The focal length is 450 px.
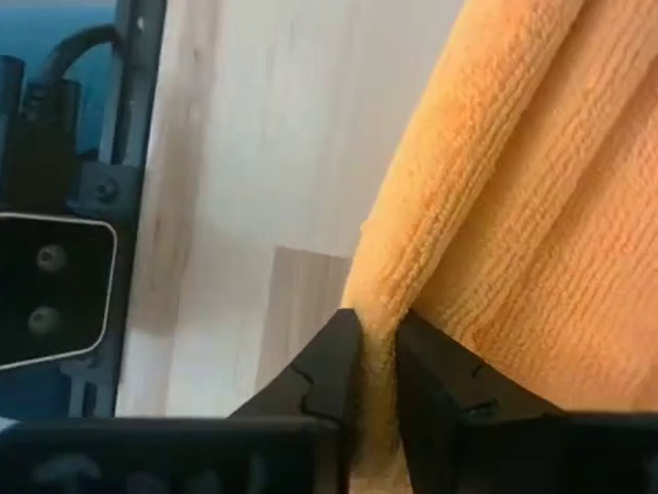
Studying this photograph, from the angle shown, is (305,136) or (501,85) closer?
(501,85)

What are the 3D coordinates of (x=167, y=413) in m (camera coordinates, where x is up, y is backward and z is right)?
(-0.061, -0.161, -0.059)

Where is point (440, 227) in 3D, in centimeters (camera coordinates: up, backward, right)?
(0.4, -9.1, 2.3)

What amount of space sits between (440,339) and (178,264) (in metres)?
0.105

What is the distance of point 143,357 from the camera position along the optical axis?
16.3cm

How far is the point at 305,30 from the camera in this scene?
141mm

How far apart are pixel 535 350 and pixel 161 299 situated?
0.124m

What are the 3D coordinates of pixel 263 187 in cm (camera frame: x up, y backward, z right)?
(2.0, -14.7, -2.2)

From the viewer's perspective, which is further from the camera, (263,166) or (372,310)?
(263,166)

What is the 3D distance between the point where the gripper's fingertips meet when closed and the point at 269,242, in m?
0.051

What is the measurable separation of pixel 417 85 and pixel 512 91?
0.045 metres

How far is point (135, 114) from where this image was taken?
6.33 inches

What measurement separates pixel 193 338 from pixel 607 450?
0.463ft

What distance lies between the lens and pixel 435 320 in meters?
0.100

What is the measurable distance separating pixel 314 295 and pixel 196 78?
8.6cm

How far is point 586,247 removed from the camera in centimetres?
9.8

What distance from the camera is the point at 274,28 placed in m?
0.144

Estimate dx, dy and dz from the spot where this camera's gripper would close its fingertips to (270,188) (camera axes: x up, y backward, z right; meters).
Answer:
(0.038, -0.036, -0.028)

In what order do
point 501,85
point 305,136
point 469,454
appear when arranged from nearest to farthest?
point 469,454 → point 501,85 → point 305,136

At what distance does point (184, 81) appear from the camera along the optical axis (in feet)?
0.512

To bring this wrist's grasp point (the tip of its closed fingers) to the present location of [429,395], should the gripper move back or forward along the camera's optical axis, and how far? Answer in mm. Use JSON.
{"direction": "back", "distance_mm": 36}

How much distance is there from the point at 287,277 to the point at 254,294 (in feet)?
0.044

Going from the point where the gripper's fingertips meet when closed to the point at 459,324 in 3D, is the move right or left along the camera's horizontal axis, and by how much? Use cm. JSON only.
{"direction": "right", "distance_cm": 2.0}

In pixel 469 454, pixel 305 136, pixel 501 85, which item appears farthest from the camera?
pixel 305 136

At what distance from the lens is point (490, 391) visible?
0.065 metres

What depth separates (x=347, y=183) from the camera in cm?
13.7

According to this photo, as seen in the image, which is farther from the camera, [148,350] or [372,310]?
[148,350]
